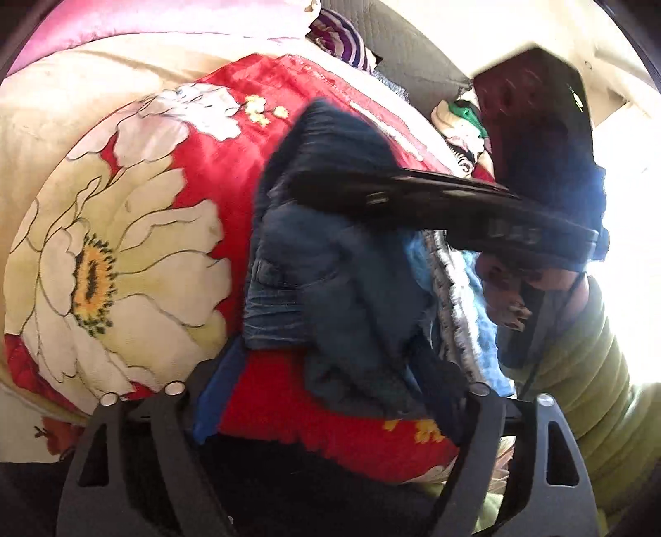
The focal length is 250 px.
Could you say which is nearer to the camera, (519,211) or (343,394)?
(519,211)

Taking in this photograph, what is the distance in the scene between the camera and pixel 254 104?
0.201 meters

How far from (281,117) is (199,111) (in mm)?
105

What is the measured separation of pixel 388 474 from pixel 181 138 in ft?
0.928

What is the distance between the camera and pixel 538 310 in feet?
0.395

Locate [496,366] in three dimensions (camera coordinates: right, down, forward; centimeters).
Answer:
(19.9, 11.1, 23.8)

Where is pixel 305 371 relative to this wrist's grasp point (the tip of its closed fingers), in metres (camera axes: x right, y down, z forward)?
(-0.011, 0.014, -0.011)

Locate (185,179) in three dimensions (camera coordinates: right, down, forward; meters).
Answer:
(-0.076, -0.050, 0.113)

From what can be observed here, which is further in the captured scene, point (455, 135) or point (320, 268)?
point (455, 135)

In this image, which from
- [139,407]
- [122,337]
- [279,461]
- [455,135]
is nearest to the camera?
[139,407]

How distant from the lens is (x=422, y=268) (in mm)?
206

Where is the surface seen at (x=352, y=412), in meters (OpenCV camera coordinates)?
(0.013, 0.075, 0.122)

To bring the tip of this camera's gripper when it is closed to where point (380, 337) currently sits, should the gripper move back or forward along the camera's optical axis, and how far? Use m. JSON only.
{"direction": "back", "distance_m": 0.026}

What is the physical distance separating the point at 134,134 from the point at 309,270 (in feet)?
0.455

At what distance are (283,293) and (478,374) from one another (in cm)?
17.0

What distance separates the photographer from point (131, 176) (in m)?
0.098

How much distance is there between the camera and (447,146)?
4.111 feet

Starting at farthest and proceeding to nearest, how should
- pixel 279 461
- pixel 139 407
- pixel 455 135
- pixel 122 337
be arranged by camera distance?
pixel 455 135 → pixel 279 461 → pixel 122 337 → pixel 139 407

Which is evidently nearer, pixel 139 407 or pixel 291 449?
pixel 139 407

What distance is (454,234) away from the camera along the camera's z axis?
7.2cm

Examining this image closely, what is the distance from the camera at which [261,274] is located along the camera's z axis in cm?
10.1

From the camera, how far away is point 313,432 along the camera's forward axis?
12.2 cm

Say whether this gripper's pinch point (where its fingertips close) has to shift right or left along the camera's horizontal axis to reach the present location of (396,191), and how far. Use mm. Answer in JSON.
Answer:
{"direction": "right", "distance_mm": 22}

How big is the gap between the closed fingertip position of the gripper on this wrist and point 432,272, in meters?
0.128

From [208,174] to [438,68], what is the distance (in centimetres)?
227.0

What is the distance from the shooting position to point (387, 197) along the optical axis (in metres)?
0.076
